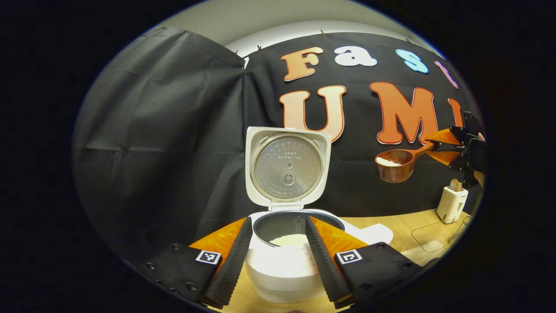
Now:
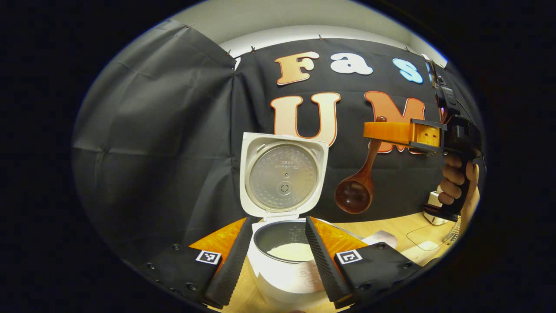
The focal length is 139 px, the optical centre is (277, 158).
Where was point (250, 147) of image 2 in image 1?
[253, 140]
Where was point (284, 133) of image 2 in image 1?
[293, 127]
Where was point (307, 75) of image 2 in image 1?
[313, 70]
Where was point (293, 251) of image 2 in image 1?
[296, 241]
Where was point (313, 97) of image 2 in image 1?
[319, 91]
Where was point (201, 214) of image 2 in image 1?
[215, 205]
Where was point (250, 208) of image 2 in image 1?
[256, 197]
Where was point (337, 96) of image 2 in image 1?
[342, 89]
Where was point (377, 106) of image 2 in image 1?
[383, 97]
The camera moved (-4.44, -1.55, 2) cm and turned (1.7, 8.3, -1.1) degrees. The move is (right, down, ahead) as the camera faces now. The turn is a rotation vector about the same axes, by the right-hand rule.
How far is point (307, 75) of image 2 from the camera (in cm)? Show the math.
Match in image 1: (313, 70)
Lens distortion: too large to triangulate
Depth ≈ 58.6 cm
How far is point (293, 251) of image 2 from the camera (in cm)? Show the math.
Match in image 1: (296, 241)
Lens distortion: too large to triangulate
Depth ≈ 31.3 cm
